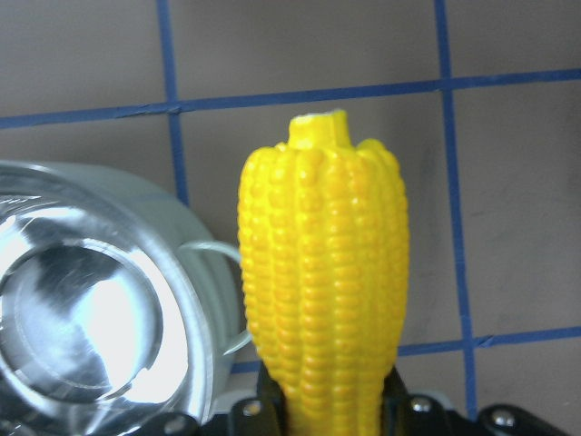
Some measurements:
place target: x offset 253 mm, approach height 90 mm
[request] How much farther from the camera is the pot @ (92, 310) than the corn @ (322, 273)? (Unit: m)
[reply] around 0.240 m
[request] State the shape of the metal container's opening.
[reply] Round
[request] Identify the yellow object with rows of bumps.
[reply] It is a corn cob, possibly a toy one.
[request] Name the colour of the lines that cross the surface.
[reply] Blue
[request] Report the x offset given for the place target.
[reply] 253 mm
